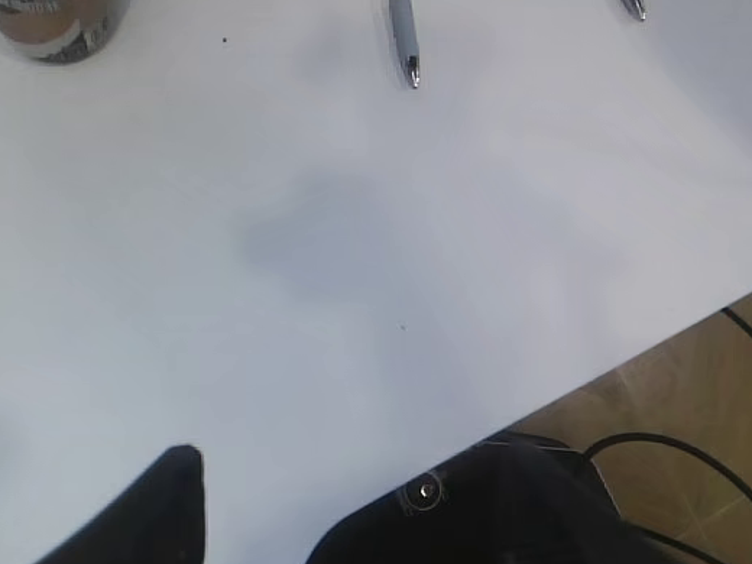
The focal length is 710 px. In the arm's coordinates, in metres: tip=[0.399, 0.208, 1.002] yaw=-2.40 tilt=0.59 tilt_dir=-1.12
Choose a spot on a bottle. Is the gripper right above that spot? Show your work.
Bottle: at (57, 23)
Spot straight below the gripper: (256, 462)
Gap right in the image: about -0.097 m
Gap up in the image: about 0.195 m
Image right, in the arm's axes = (cos(yaw), sin(yaw)) = (cos(-2.40), sin(-2.40)) = (-0.737, -0.675)
Image up, in the arm's axes = (-sin(yaw), cos(yaw)) = (0.675, -0.737)
Move = gap right * image right + gap up * image up = -0.097 * (-0.737, -0.675) + 0.195 * (0.675, -0.737) = (0.203, -0.078) m
New position = tip + move = (0.399, 0.208) + (0.203, -0.078) = (0.602, 0.130) m
Length of the move = sqrt(0.203^2 + (-0.078)^2) = 0.217 m
Lined up (within 0.02 m)? 0.217 >= 0.02, so no
